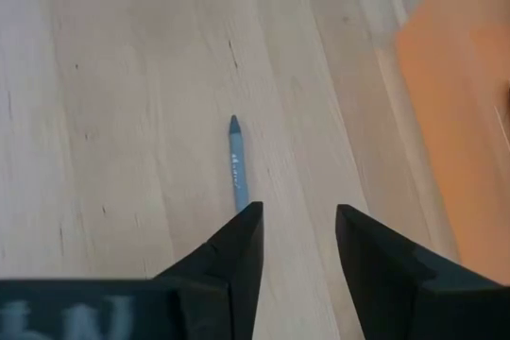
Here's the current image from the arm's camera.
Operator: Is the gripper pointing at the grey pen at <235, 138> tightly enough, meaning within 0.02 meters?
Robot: no
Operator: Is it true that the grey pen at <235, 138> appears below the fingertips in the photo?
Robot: No.
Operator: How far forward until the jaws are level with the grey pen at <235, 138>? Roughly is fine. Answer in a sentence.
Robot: Depth-wise, along the approach, the grey pen at <235, 138> lies in front of the fingers by 11 centimeters.
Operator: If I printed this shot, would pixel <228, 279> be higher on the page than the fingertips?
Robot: No.
